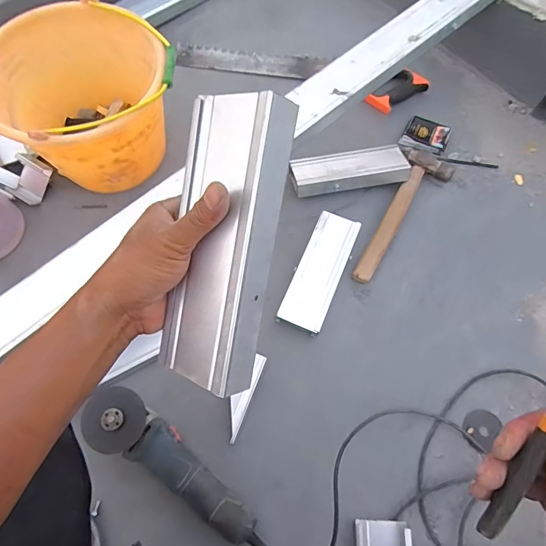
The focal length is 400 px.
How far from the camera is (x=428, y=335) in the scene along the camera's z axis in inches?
28.11

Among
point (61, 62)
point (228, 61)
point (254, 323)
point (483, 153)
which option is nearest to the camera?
point (254, 323)

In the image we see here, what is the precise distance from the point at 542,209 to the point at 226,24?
840 millimetres

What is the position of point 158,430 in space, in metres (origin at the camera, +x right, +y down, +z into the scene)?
(-0.166, 0.229, 0.587)

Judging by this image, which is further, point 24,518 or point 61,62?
point 61,62

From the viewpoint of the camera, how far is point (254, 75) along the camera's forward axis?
0.922m

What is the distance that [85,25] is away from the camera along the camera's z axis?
72.5cm

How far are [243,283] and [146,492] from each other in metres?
0.518

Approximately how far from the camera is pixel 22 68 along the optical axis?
0.708m

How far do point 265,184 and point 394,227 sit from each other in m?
0.524

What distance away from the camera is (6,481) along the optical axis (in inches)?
10.47

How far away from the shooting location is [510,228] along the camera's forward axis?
78.2cm

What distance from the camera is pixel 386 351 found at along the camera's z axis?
27.30 inches

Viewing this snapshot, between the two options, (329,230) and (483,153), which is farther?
(483,153)

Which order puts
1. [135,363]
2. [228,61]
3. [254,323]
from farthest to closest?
1. [228,61]
2. [135,363]
3. [254,323]

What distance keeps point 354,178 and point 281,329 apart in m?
0.322

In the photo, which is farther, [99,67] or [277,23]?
[277,23]

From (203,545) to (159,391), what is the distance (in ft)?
0.781

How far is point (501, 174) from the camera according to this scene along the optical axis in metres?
0.828

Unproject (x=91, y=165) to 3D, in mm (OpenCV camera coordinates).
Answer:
(-315, -187, 701)

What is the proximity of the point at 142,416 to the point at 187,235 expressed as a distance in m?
0.395

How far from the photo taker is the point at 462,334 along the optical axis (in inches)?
28.21

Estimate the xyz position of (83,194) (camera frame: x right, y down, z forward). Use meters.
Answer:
(-0.391, -0.161, 0.835)
